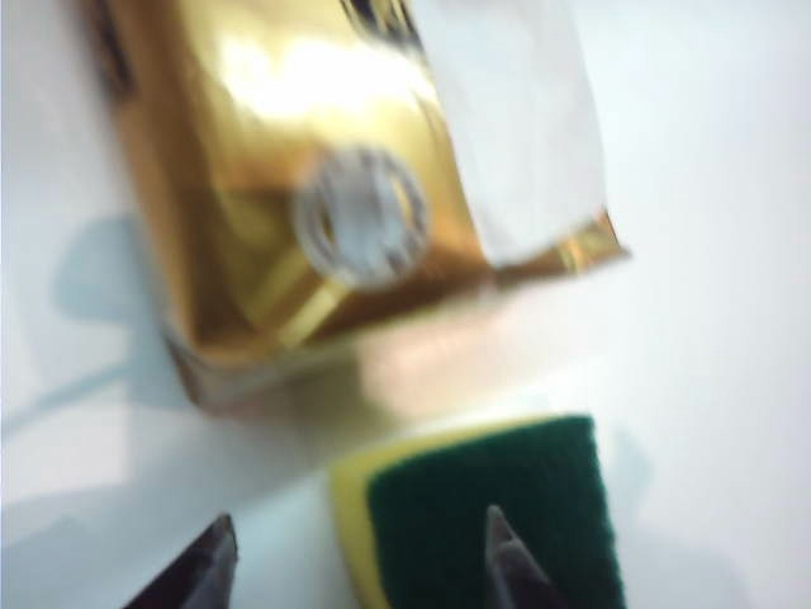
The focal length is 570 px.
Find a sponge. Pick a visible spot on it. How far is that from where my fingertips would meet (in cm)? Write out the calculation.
Where the fingertips would meet: pixel (360, 536), depth ≈ 9.5 cm
Sponge: pixel (412, 500), depth ≈ 12.9 cm
Forward = object depth - fingertip depth = 12.9 - 9.5 = 3.4 cm
Right of the fingertips ≈ 0.8 cm
Down from the fingertips ≈ 0.5 cm
Distance = √(forward² + right² + down²) = √(3.4² + 0.8² + 0.5²) = 3.5 cm
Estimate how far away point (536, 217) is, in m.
0.121
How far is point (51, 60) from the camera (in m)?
0.135
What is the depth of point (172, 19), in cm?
9.4
